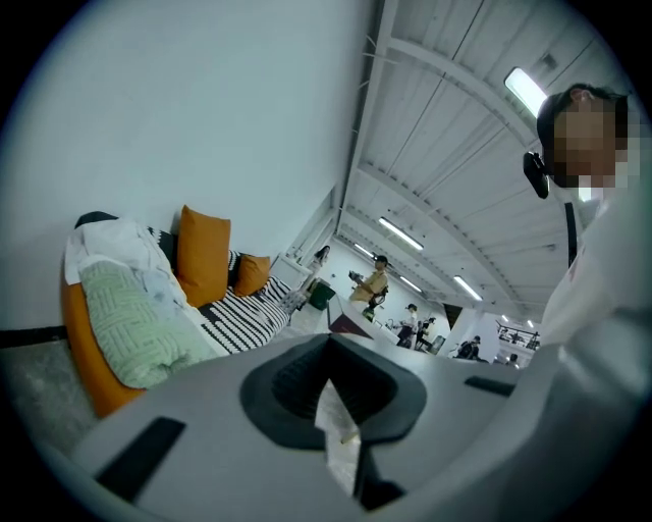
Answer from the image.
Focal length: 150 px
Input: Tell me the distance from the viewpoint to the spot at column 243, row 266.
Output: I'd say 1.10 m.
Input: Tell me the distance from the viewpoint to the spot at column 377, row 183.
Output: I'd say 2.28 m.
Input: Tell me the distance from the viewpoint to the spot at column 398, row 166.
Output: I'd say 1.91 m.
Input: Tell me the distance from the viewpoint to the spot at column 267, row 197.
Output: I'd say 1.14 m.
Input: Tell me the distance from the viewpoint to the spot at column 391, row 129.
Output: I'd say 1.44 m.
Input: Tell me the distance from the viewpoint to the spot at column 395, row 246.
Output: I'd say 3.99 m.
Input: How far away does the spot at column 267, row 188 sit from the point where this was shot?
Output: Around 1.06 m.
